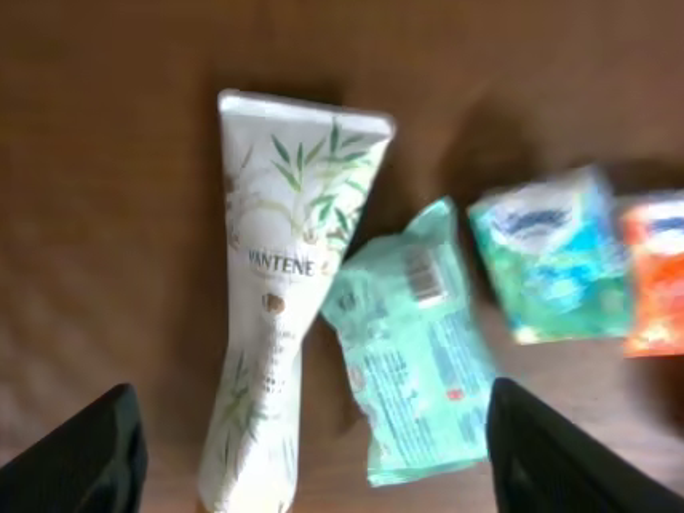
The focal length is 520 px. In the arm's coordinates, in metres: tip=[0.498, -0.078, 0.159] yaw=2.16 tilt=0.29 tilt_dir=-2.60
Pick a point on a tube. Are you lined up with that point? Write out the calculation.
Tube: pixel (286, 306)
Where the gripper would land: (311, 258)
Gap right in the picture ≈ -0.011 m
Gap up in the picture ≈ -0.019 m
Picture right, in the arm's axes = (cos(yaw), sin(yaw)) = (cos(2.16), sin(2.16)) = (-0.556, 0.831)
Picture up, in the arm's axes = (-sin(yaw), cos(yaw)) = (-0.831, -0.556)
Move = gap right × picture right + gap up × picture up = -0.011 × (-0.556, 0.831) + (-0.019) × (-0.831, -0.556) = (0.022, 0.001) m
Goal = tip + move = (0.498, -0.078) + (0.022, 0.001) = (0.520, -0.077) m
Distance to move = √(0.022² + 0.001²) = 0.022 m
Lined up (within 0.02 m)? 0.022 ≥ 0.02, so no
